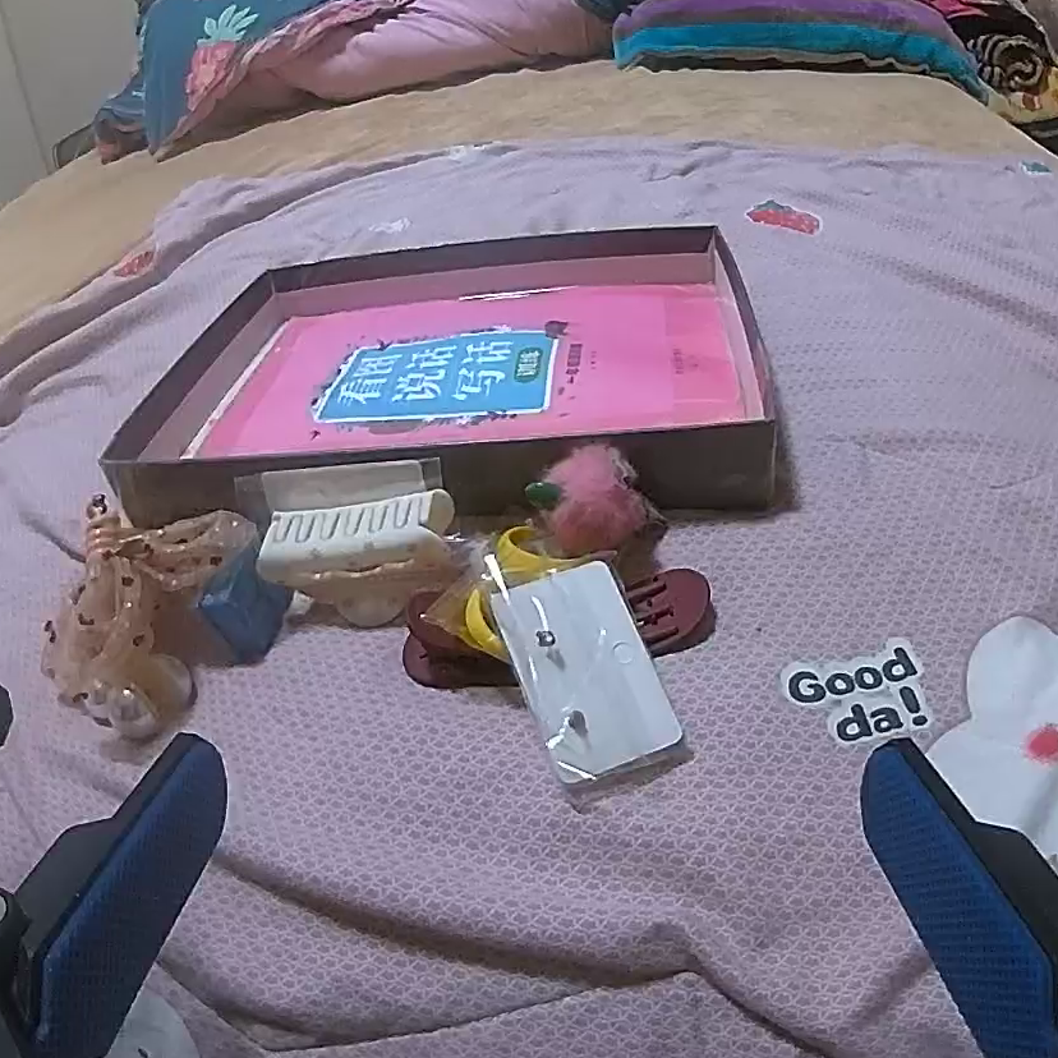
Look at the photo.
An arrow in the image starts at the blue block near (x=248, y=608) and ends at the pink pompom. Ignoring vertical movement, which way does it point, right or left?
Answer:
right
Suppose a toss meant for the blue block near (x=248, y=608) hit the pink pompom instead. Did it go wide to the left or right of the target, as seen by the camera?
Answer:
right
